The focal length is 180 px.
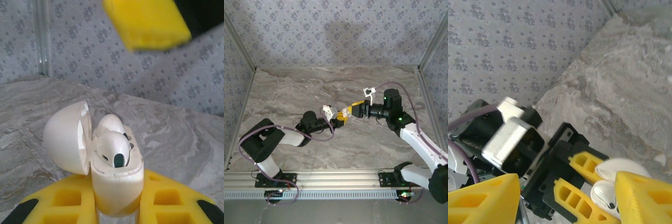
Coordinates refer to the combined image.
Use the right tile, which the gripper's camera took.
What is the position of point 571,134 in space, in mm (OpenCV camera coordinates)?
(13, 26, 214)

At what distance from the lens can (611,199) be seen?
0.138 metres

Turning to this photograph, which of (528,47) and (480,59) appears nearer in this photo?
(480,59)

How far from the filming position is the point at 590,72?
611 mm

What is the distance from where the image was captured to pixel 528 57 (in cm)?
71.0

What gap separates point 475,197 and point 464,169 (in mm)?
273

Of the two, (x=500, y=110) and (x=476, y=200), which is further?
(x=500, y=110)

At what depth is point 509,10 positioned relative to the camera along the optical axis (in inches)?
24.81

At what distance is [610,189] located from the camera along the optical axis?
5.51 inches

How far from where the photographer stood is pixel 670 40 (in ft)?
1.467

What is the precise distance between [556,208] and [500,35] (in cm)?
63.8

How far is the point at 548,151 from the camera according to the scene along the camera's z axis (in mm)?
197

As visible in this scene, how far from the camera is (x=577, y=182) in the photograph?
0.615 feet

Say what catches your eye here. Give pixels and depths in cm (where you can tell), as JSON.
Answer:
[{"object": "case", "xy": [623, 168]}, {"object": "earbud", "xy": [604, 192], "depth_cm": 14.0}]

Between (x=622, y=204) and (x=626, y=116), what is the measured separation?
34.7cm

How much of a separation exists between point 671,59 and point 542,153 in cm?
38.9

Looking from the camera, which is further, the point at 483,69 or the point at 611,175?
the point at 483,69

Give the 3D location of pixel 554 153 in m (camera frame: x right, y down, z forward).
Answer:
(-0.006, 0.043, 0.190)
